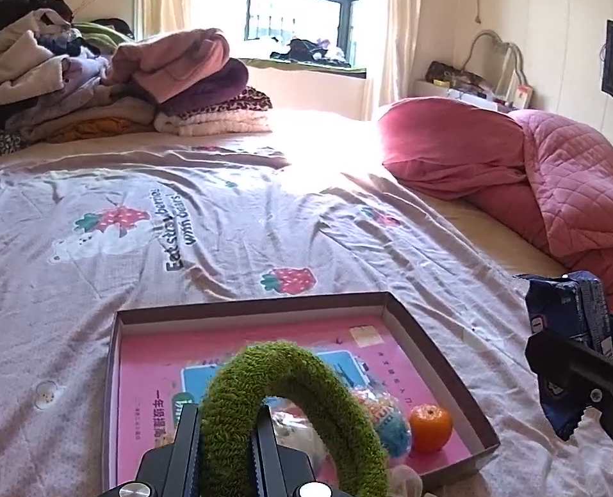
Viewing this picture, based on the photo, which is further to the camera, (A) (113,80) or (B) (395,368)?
(A) (113,80)

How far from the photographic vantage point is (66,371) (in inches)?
11.56

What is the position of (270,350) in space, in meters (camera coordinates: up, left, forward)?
(-0.032, 0.011, 0.122)

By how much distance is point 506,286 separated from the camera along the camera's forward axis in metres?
0.538

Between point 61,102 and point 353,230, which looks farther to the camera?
point 61,102

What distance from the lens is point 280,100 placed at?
2821 millimetres

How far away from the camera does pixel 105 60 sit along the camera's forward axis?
121.1 cm

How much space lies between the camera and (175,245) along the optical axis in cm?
52.0

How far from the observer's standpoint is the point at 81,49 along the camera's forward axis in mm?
1111

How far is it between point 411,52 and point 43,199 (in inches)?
117.86

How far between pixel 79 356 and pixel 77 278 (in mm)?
140

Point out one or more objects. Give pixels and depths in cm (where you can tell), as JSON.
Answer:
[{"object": "fuzzy green ring", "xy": [348, 420]}, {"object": "small knitted ball", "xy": [387, 419], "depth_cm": 25.9}, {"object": "bag", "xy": [568, 316], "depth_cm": 13.5}, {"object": "pink quilt", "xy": [588, 196]}, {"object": "shallow box", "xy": [407, 341], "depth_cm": 40.8}]

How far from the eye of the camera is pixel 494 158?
2.791 ft

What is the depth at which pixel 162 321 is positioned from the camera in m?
0.369

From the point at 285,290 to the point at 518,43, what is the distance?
3125mm

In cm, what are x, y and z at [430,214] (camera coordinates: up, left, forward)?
(6.9, -23.7, 72.8)

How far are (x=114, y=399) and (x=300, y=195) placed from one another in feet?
1.717

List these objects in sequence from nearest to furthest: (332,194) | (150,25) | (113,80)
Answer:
1. (332,194)
2. (113,80)
3. (150,25)
